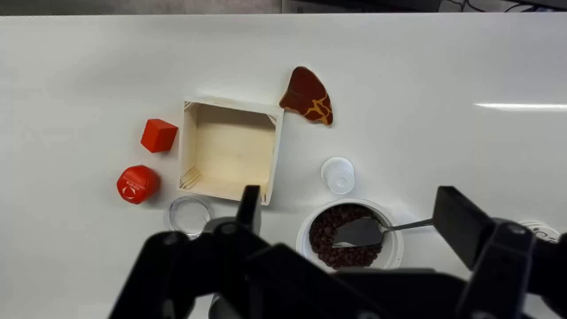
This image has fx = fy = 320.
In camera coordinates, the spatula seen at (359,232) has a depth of 489 mm.
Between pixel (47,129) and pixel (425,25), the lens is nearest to pixel (425,25).
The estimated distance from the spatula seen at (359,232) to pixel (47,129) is 513 mm.
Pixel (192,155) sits 496 mm from the camera.
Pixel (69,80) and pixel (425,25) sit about 518 mm from each other.
